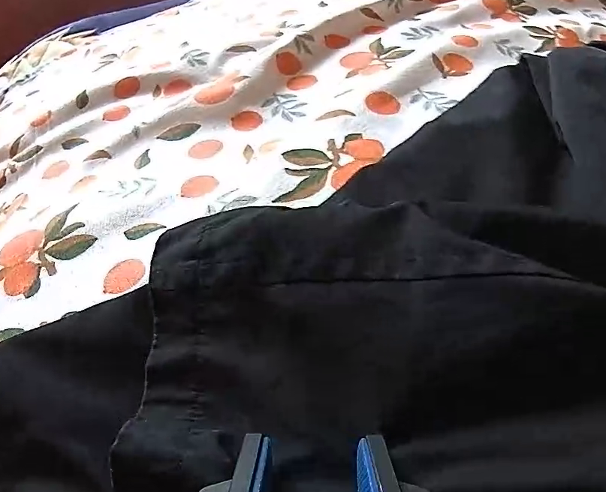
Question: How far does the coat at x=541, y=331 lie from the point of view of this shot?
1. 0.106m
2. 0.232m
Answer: 1. 0.106m

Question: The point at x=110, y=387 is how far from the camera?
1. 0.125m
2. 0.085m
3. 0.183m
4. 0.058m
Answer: 1. 0.125m

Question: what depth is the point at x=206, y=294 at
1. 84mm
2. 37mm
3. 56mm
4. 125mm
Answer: 4. 125mm

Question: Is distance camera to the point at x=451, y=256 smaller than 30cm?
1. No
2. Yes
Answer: 2. Yes

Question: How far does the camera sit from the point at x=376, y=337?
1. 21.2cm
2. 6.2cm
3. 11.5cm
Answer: 3. 11.5cm

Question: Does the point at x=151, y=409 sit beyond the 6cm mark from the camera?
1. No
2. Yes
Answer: 2. Yes

